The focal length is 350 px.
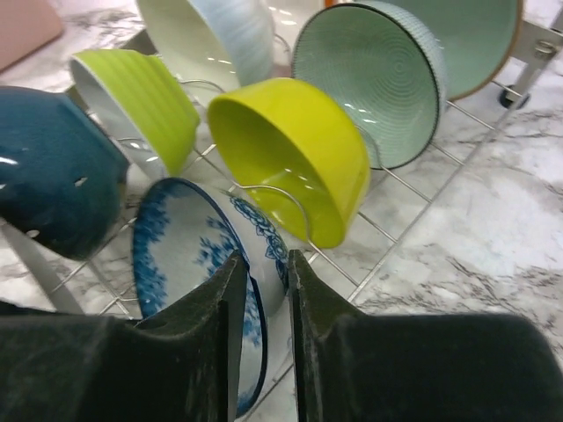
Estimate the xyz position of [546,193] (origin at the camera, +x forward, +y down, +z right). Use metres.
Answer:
(0.272, -0.016, 0.210)

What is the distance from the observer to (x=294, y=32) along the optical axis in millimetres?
298

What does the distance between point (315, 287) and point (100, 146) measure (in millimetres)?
174

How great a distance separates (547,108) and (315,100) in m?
0.255

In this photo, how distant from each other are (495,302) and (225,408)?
0.222 metres

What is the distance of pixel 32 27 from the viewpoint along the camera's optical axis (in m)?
0.404

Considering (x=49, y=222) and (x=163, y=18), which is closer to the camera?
(x=49, y=222)

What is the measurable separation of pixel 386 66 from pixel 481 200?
0.136 m

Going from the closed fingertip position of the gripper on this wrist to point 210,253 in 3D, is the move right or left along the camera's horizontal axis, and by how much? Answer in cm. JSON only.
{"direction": "left", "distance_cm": 3.5}

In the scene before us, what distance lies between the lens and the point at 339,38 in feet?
0.723

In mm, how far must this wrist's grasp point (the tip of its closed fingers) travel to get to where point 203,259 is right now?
63

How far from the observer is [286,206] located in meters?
0.250

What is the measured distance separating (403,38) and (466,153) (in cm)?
13.9

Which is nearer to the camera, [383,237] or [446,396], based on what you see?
[446,396]

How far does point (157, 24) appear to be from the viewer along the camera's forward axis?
0.273 metres

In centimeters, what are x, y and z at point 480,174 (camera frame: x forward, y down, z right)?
(28.6, -3.3, 16.5)

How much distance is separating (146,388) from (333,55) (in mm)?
238

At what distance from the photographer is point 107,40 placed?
0.422 meters

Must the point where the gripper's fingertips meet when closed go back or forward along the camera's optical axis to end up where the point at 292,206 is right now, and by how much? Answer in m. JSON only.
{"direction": "forward", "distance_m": 0.098}

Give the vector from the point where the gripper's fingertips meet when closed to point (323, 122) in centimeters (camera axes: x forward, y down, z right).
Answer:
(2.0, -6.4, 2.5)

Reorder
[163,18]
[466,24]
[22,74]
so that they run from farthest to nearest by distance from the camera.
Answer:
[22,74] → [163,18] → [466,24]

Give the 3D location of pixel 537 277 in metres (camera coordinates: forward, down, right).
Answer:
(0.249, 0.047, 0.185)

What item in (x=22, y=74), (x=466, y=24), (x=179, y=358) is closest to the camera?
(x=179, y=358)

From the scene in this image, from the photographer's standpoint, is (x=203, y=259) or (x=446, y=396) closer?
(x=446, y=396)

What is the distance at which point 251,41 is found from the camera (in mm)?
220

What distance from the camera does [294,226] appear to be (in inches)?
9.66

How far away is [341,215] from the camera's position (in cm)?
17.3
